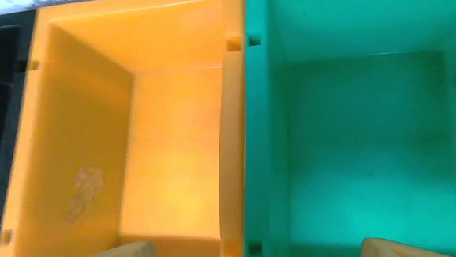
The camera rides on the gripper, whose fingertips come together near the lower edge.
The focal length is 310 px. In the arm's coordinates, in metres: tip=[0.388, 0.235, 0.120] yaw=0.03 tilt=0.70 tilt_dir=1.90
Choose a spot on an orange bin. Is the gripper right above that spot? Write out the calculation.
Orange bin: at (158, 160)
Spot straight below the gripper: (277, 242)
Gap right in the image ~ -0.097 m
Gap up in the image ~ 0.047 m
Image right, in the arm's axes = (cos(yaw), sin(yaw)) = (cos(0.03), sin(0.03)) = (1.000, 0.030)
Image up, in the arm's axes = (-sin(yaw), cos(yaw)) = (-0.030, 1.000)
Move = gap right * image right + gap up * image up = -0.097 * (1.000, 0.030) + 0.047 * (-0.030, 1.000) = (-0.098, 0.044) m
Goal = tip + move = (0.388, 0.235) + (-0.098, 0.044) = (0.290, 0.279) m
Distance to move = sqrt((-0.098)**2 + 0.044**2) = 0.107 m
Lined up (within 0.02 m)? 0.107 >= 0.02, so no
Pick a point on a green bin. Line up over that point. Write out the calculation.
Green bin: at (371, 145)
Spot straight below the gripper: (277, 242)
Gap right in the image ~ 0.048 m
Gap up in the image ~ 0.050 m
Image right, in the arm's axes = (cos(yaw), sin(yaw)) = (cos(0.03), sin(0.03)) = (1.000, 0.030)
Image up, in the arm's axes = (-sin(yaw), cos(yaw)) = (-0.030, 1.000)
Move = gap right * image right + gap up * image up = 0.048 * (1.000, 0.030) + 0.050 * (-0.030, 1.000) = (0.046, 0.051) m
Goal = tip + move = (0.388, 0.235) + (0.046, 0.051) = (0.434, 0.286) m
Distance to move = sqrt(0.046**2 + 0.051**2) = 0.069 m
Already lined up (within 0.02 m)? 0.069 >= 0.02, so no
